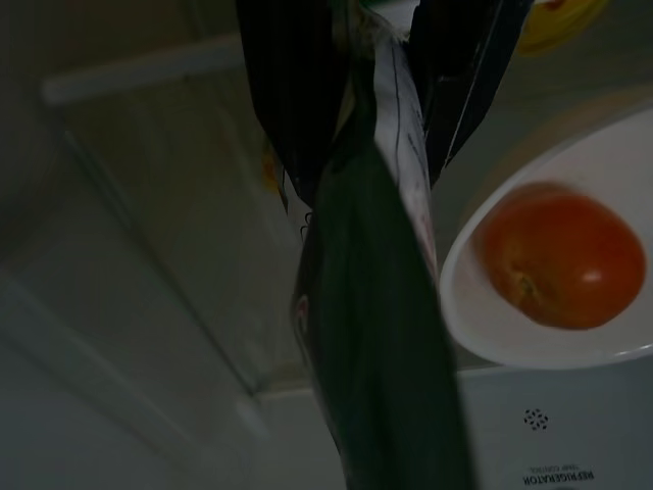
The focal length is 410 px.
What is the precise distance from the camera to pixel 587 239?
159mm

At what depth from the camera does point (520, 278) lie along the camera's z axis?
175 mm

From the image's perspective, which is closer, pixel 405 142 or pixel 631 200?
pixel 405 142

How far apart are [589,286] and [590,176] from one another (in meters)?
0.05

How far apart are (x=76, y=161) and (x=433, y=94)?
7.83 inches

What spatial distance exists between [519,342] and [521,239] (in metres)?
0.06

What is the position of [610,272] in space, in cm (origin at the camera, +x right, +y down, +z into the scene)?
(11.1, 0.7, 15.8)

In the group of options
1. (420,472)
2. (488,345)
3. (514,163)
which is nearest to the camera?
(420,472)

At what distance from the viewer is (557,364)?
0.676ft

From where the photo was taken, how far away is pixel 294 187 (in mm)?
81

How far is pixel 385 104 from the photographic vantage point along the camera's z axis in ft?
0.21

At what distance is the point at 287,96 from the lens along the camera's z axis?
67 mm

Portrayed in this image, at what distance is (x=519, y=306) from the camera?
18.3 centimetres

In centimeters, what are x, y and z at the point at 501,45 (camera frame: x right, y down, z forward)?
(2.8, -3.4, 6.4)

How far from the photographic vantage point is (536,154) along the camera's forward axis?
13.6cm

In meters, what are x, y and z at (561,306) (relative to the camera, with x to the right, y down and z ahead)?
(0.097, 0.022, 0.168)

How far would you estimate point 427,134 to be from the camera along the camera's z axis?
73mm

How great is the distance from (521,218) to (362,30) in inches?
5.00

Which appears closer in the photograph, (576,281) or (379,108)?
(379,108)

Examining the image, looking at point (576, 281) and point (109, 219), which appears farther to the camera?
point (109, 219)

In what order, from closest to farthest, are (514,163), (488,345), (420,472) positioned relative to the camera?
(420,472), (514,163), (488,345)

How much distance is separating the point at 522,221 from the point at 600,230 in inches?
1.13
